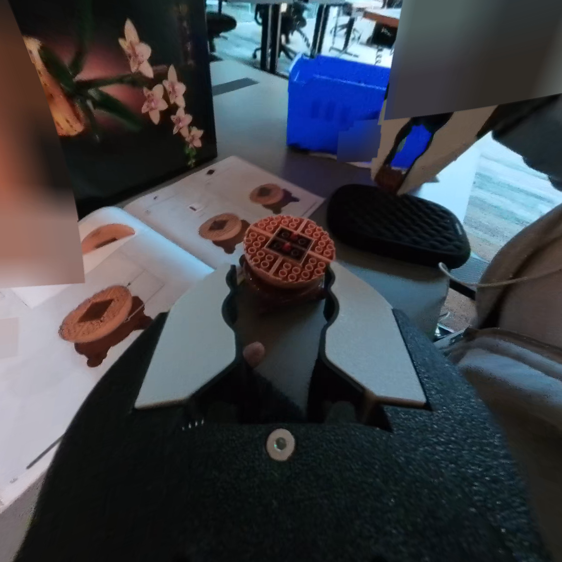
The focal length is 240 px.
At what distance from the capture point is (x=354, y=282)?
10.7cm

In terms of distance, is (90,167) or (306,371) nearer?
(306,371)

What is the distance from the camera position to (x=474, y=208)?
1664 mm

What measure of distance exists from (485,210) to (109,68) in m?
2.199

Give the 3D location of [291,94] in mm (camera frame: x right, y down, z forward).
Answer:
(16, -277, 351)

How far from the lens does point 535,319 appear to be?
0.503 ft

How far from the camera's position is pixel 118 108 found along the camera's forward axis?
23.5 centimetres

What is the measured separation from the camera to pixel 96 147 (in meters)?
0.236

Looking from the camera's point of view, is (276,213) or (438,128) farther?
(276,213)

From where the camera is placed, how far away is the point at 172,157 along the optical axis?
0.312m

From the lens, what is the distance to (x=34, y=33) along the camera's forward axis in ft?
0.558

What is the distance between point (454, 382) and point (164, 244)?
0.855 ft

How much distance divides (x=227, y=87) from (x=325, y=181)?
43.1 centimetres

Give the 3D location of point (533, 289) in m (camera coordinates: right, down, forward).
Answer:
(0.181, 0.006, 0.169)

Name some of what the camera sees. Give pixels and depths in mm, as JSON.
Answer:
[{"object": "open instruction booklet", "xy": [170, 212], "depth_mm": 286}, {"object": "round tan studded brick build", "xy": [289, 249], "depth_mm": 200}, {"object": "blue bin", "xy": [334, 103], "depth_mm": 352}, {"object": "grey table", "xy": [255, 127], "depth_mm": 463}]

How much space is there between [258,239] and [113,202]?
20.6 centimetres

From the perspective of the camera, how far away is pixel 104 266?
226 millimetres
